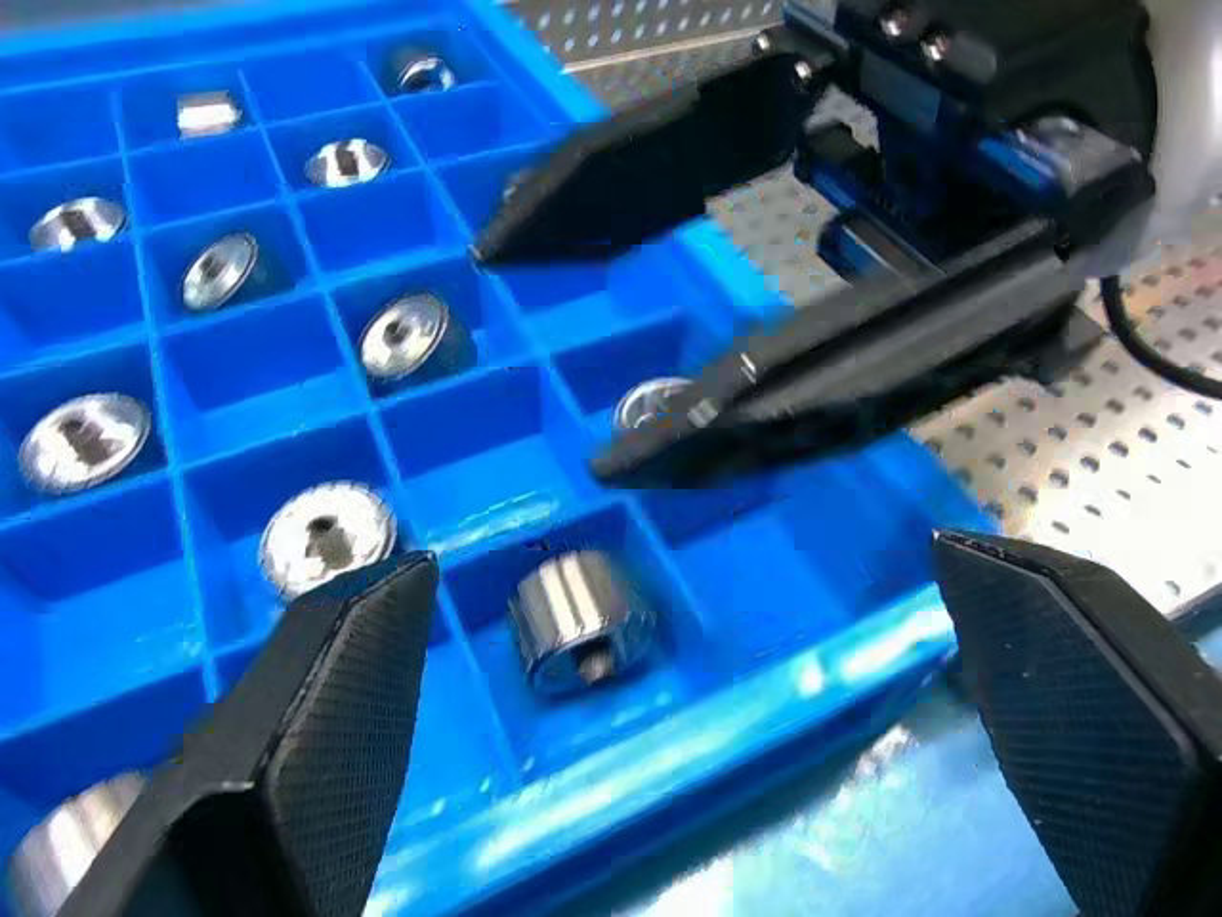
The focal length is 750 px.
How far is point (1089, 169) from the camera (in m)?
0.11
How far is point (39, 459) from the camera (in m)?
0.22
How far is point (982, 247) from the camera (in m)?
0.12
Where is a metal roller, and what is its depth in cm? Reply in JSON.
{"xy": [577, 616], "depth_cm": 19.7}
